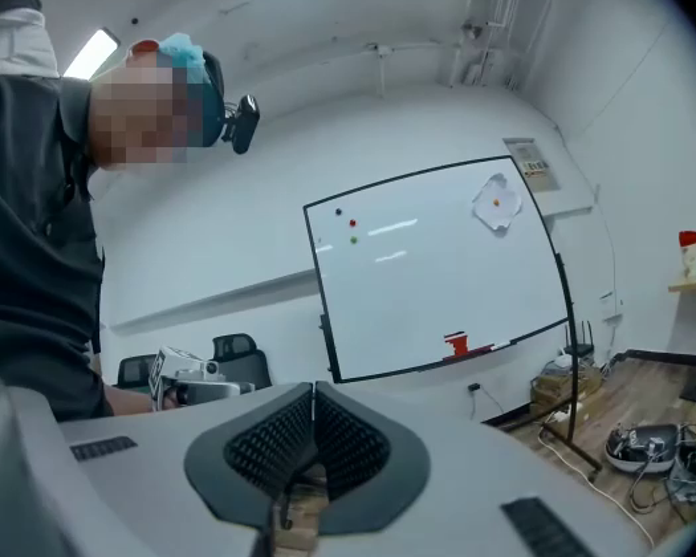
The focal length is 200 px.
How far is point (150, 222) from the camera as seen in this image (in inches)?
66.12

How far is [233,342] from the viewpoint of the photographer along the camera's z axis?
1.355m

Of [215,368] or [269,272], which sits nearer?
[215,368]

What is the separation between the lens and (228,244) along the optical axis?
1515 mm

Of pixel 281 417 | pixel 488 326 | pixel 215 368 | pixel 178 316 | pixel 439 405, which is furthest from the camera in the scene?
pixel 178 316

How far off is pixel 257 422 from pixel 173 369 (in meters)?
0.256

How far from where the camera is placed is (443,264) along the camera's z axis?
90.3cm

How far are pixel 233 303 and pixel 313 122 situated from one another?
1809 millimetres

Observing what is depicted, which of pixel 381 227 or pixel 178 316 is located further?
pixel 178 316

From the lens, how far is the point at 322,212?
1019 millimetres

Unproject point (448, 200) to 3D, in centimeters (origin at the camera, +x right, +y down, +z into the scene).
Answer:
(50.5, -38.2, 93.6)

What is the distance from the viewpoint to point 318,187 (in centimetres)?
150.6

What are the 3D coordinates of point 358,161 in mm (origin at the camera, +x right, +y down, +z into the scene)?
(105, -944, 1507)

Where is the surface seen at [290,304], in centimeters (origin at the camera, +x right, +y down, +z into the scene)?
(-42.9, 19.6, 146.3)

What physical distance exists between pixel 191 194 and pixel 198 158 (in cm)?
49.7

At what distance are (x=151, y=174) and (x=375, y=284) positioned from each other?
2.776 m

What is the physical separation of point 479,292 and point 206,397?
103.4 centimetres

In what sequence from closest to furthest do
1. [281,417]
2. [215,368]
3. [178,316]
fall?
[281,417] < [215,368] < [178,316]

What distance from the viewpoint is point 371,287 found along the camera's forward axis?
36.76 inches

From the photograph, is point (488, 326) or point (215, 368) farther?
point (488, 326)

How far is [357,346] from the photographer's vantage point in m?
0.902

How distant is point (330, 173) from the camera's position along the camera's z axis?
1515 mm

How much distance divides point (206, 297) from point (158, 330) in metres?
0.912
